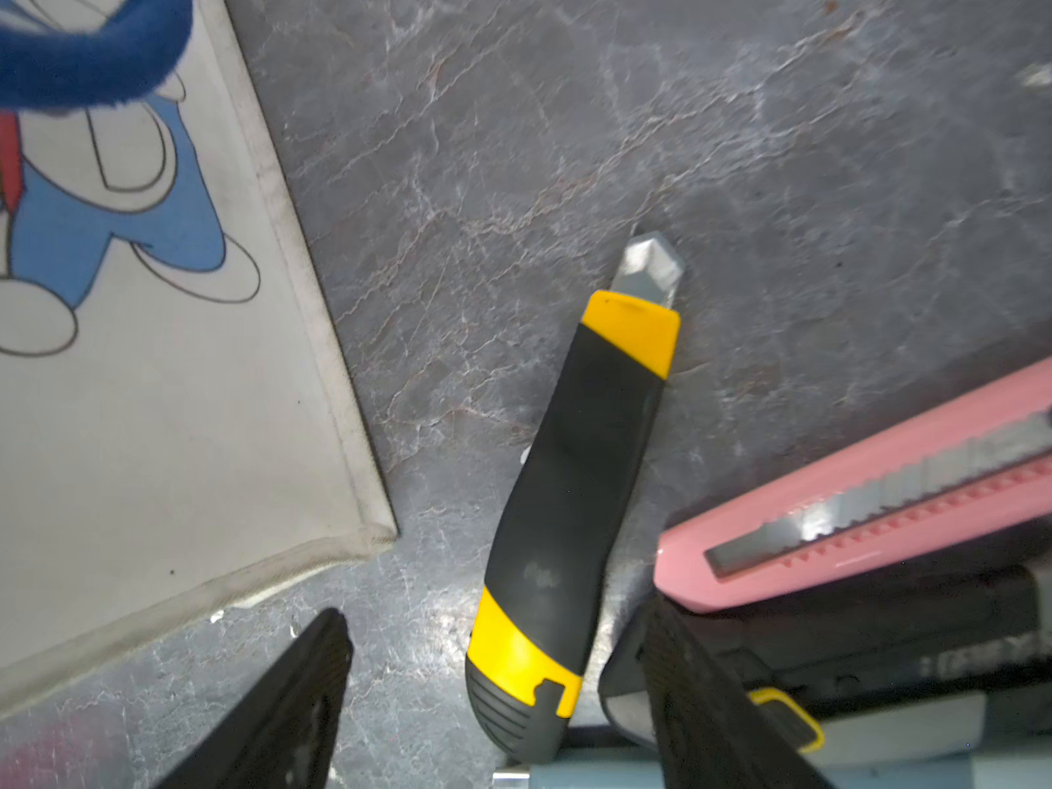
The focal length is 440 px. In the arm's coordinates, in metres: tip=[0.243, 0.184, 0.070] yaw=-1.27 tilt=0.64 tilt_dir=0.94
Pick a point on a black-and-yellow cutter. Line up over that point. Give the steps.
Black-and-yellow cutter: at (573, 488)
Spot straight below the gripper: (552, 563)
Offset right in the image ≈ 0.006 m
Offset up in the image ≈ 0.021 m
Image right, in the arm's axes = (cos(yaw), sin(yaw)) = (cos(-1.27), sin(-1.27)) = (0.296, -0.955)
Image up, in the arm's axes = (-sin(yaw), cos(yaw)) = (0.955, 0.296)
Move = offset right * image right + offset up * image up = 0.006 * (0.296, -0.955) + 0.021 * (0.955, 0.296) = (0.022, 0.000) m
Target = tip + move = (0.243, 0.184) + (0.022, 0.000) = (0.265, 0.184) m
Distance to move = sqrt(0.022^2 + 0.000^2) = 0.022 m
Lined up before the move (within 0.02 m)? 0.022 >= 0.02, so no
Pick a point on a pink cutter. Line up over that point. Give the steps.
Pink cutter: at (870, 549)
Spot straight below the gripper: (552, 563)
Offset right in the image ≈ 0.083 m
Offset up in the image ≈ 0.011 m
Image right, in the arm's axes = (cos(yaw), sin(yaw)) = (cos(-1.27), sin(-1.27)) = (0.296, -0.955)
Image up, in the arm's axes = (-sin(yaw), cos(yaw)) = (0.955, 0.296)
Move = offset right * image right + offset up * image up = 0.083 * (0.296, -0.955) + 0.011 * (0.955, 0.296) = (0.035, -0.076) m
Target = tip + move = (0.243, 0.184) + (0.035, -0.076) = (0.278, 0.108) m
Distance to move = sqrt(0.035^2 + (-0.076)^2) = 0.084 m
Lined up before the move (within 0.02 m)? 0.084 >= 0.02, so no
